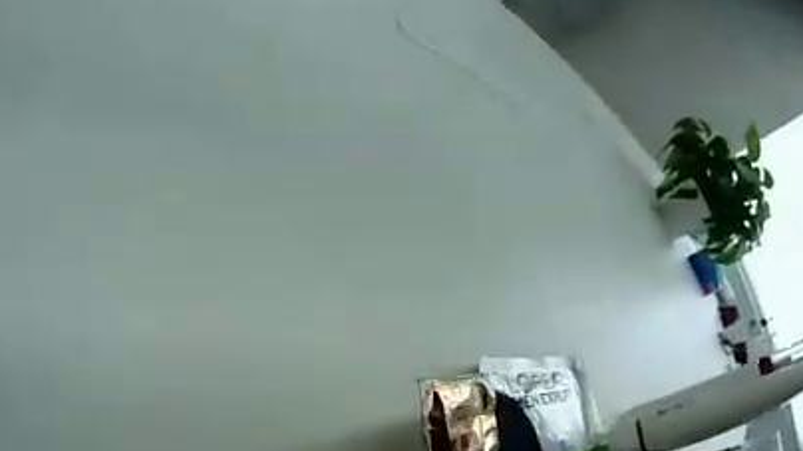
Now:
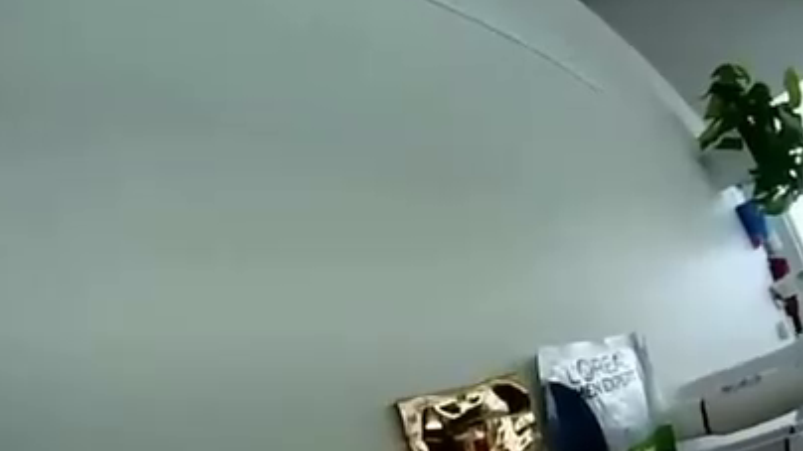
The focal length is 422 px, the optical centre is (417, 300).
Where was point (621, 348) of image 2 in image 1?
[559, 368]
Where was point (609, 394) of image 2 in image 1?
[546, 407]
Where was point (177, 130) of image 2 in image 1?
[179, 129]
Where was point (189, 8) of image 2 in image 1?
[197, 20]
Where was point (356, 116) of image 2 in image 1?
[334, 138]
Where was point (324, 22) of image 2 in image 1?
[314, 50]
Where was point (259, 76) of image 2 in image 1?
[253, 91]
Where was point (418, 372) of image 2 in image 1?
[372, 366]
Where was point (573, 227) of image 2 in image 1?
[521, 257]
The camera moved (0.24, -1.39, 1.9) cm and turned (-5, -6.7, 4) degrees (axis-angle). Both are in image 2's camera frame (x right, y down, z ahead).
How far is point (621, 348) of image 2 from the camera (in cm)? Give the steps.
Match in image 1: (559, 368)
Lens distortion: too large to triangulate
Depth ≈ 22.7 cm
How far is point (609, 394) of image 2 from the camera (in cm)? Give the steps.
Match in image 1: (546, 407)
Lens distortion: too large to triangulate
Depth ≈ 20.2 cm
